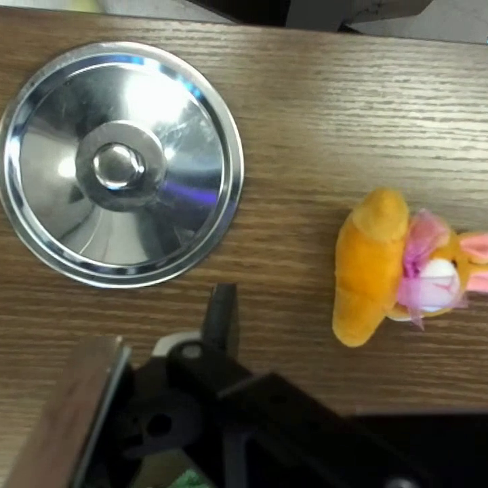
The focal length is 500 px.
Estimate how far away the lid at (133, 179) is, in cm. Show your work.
Actual span ≈ 9.9 cm
Edges: (31, 77), (207, 253)
Apparent span = sqrt((207 - 31)^2 + (253 - 77)^2) = 249 px
Distance = focal length * actual span / apparent span = 500 * 9.9 / 249 = 19.9 cm
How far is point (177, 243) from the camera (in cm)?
20.8
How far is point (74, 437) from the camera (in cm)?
8.7
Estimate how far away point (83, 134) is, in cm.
20.2
